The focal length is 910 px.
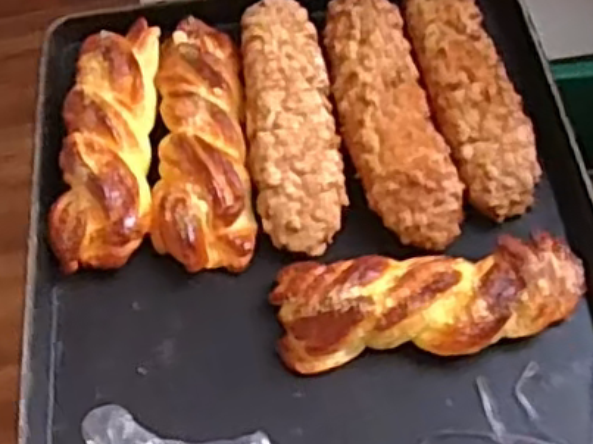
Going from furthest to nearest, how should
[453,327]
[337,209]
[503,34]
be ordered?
[503,34] > [337,209] > [453,327]

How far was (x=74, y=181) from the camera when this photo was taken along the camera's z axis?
663mm

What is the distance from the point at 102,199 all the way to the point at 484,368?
0.954ft

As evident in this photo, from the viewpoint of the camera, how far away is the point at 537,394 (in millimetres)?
600

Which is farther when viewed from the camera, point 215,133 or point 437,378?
point 215,133

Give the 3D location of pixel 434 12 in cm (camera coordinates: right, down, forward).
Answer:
(10.8, -16.4, 71.5)

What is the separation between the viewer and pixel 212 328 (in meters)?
0.636

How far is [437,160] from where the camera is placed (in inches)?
25.45

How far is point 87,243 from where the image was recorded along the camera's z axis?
646 millimetres

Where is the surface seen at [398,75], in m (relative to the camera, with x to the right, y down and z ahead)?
(0.076, -0.110, 0.685)

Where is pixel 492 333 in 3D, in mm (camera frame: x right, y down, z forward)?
(126, 72, 593)

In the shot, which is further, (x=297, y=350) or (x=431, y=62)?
(x=431, y=62)

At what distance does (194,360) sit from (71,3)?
4.398ft

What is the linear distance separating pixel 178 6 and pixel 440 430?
0.408 metres

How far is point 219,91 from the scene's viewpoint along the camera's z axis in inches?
27.63

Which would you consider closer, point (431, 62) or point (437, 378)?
point (437, 378)

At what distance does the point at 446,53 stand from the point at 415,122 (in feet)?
0.214

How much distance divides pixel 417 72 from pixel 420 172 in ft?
0.362

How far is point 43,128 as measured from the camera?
0.692 meters

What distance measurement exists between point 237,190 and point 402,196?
11.9cm

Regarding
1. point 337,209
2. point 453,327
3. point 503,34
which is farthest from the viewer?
point 503,34

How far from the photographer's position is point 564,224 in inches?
26.07

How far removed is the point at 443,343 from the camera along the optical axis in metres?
0.599
